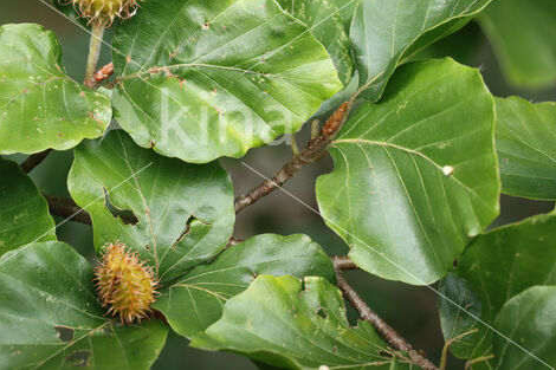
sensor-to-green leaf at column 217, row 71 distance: 0.242 m
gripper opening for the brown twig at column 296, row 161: 0.004 m
